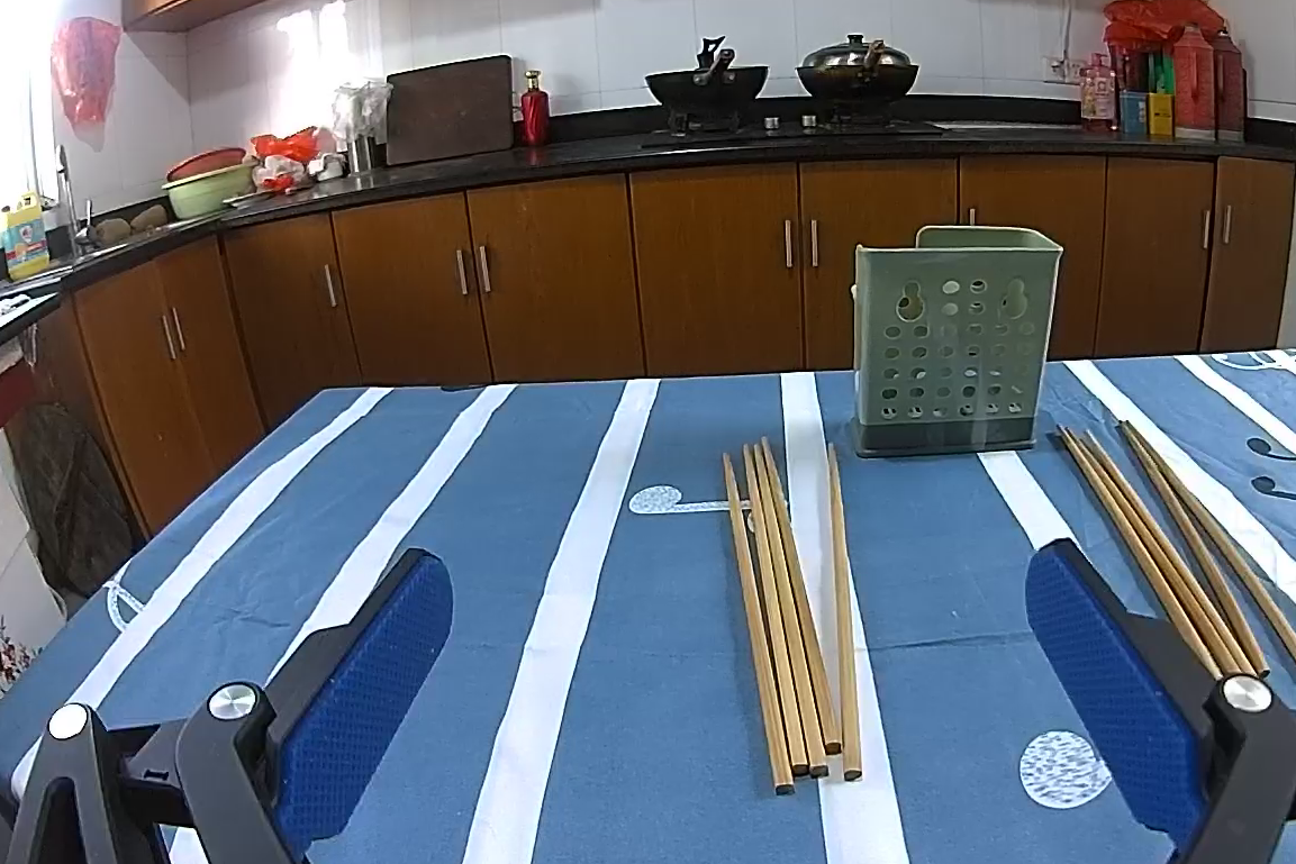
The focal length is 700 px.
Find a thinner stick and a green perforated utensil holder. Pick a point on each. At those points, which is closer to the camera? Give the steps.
Thinner stick: pixel (763, 556), depth ≈ 35.3 cm
Green perforated utensil holder: pixel (951, 314), depth ≈ 41.5 cm
Compare the depths: 35.3 < 41.5
Closer: thinner stick
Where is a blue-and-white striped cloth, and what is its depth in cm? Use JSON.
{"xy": [570, 861], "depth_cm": 18.6}
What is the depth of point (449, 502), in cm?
41.4
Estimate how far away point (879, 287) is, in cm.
40.8
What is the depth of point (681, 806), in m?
0.212
